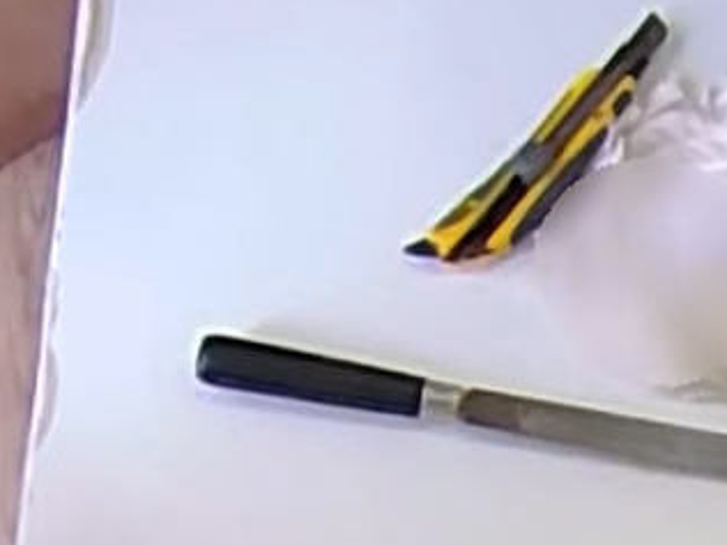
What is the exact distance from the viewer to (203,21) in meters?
1.164

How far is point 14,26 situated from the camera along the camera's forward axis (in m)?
1.532

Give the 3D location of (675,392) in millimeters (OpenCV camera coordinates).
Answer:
(150, 57, 811)

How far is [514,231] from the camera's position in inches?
33.73

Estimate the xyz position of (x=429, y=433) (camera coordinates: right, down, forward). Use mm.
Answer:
(32, 77, 814)

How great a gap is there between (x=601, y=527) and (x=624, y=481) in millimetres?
27

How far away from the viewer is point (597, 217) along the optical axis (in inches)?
34.94

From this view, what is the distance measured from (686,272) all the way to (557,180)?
0.080 metres

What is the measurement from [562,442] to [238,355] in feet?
0.529

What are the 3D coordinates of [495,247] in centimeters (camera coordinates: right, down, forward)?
(6.7, -1.3, 85.7)

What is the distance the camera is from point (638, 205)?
2.883 ft

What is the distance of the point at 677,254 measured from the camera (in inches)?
33.69

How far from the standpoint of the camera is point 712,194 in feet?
2.850

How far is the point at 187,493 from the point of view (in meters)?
0.810

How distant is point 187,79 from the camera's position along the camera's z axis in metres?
1.190
